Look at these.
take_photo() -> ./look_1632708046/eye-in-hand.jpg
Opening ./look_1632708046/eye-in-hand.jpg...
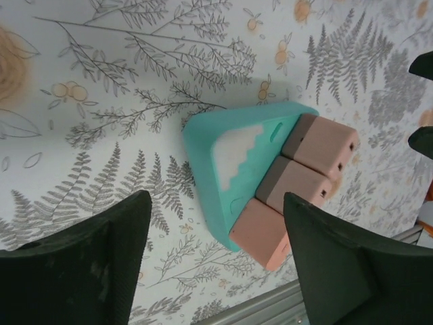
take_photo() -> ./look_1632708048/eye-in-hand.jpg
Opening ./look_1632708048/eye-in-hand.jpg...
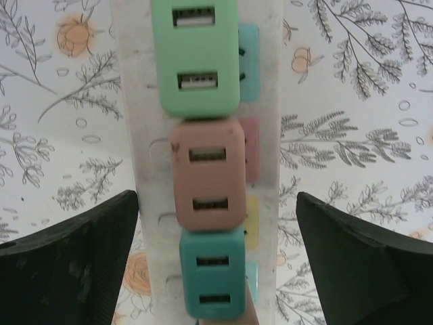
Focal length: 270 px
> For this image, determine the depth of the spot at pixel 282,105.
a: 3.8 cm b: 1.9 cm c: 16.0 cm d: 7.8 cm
c: 16.0 cm
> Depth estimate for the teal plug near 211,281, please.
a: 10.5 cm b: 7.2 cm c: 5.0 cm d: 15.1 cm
a: 10.5 cm
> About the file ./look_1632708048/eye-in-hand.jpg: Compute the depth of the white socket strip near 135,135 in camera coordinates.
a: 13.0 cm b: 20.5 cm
a: 13.0 cm
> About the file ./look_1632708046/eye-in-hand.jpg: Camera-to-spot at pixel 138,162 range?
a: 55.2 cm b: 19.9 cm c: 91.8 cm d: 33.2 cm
b: 19.9 cm
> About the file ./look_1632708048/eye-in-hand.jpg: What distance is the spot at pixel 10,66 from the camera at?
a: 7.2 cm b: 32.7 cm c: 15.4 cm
c: 15.4 cm
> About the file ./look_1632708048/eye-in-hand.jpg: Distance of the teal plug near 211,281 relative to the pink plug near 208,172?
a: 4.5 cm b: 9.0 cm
a: 4.5 cm
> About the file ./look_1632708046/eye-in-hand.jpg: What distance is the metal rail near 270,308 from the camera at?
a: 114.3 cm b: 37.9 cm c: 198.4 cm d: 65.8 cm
b: 37.9 cm
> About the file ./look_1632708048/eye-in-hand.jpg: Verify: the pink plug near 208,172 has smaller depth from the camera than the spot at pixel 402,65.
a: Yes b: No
a: Yes
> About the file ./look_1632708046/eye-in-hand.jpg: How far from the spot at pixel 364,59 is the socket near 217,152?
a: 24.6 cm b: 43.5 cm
a: 24.6 cm
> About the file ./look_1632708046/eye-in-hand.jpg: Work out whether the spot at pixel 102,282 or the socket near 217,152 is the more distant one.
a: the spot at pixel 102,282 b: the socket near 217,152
b: the socket near 217,152
